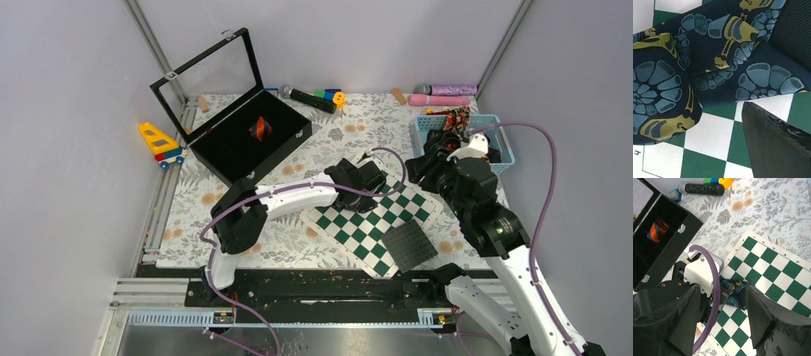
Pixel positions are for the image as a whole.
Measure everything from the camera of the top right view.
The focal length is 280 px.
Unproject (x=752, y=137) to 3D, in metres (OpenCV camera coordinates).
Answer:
(0.014, 0.023, 0.136)

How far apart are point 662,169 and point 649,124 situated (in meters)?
0.10

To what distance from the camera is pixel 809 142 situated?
3.75 inches

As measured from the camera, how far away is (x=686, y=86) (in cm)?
17.3

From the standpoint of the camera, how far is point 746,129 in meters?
0.15

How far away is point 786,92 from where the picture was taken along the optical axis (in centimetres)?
19.6

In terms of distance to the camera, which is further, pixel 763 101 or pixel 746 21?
pixel 763 101

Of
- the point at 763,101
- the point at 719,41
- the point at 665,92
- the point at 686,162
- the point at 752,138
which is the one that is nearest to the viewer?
the point at 752,138

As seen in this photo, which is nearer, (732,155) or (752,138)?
(752,138)

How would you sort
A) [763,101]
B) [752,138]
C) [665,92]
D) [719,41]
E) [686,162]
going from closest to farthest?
[752,138], [665,92], [719,41], [763,101], [686,162]

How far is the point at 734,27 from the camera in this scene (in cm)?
18.1

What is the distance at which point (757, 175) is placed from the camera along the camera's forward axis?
0.417 ft

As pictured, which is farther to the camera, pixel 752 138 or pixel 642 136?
pixel 642 136

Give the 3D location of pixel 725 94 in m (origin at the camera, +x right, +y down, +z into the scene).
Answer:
(0.002, 0.004, 0.209)

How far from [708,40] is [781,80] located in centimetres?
5.6

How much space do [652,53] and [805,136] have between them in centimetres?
9.6

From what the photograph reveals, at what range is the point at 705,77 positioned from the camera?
20.7 centimetres

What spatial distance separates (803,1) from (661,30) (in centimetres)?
9.9

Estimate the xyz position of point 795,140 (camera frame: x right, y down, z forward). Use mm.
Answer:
(23, 17, 97)

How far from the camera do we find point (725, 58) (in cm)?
19.1

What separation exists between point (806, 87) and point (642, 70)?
0.344 feet

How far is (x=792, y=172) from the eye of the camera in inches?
3.58

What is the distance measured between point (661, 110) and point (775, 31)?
9.0cm
